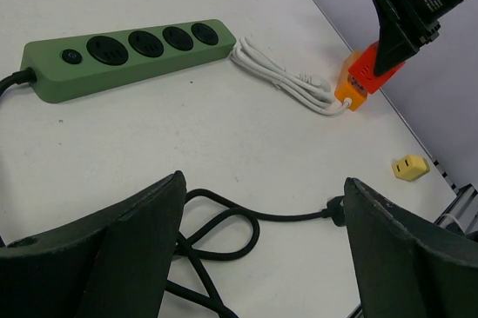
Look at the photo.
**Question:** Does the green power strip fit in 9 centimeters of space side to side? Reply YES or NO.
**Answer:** YES.

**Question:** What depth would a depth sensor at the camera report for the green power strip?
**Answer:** 29.2 centimeters.

